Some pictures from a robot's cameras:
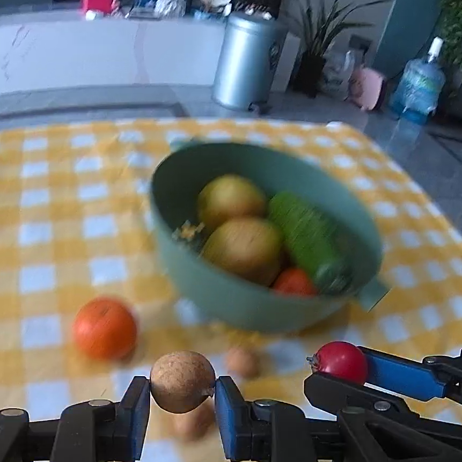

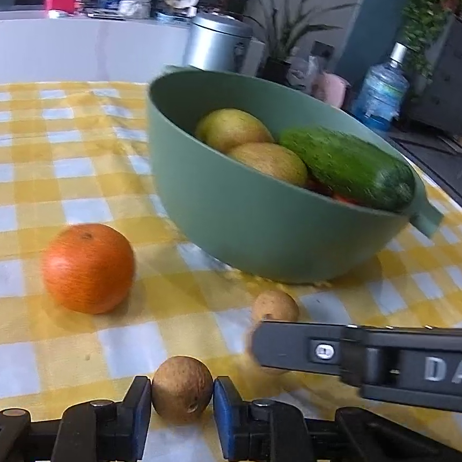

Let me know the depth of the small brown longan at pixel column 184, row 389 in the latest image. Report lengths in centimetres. Somewhere near 14.4 centimeters.
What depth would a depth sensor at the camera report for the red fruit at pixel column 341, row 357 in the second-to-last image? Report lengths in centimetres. 18.4 centimeters from the camera.
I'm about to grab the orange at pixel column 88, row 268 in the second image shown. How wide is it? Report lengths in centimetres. It measures about 4.6 centimeters.
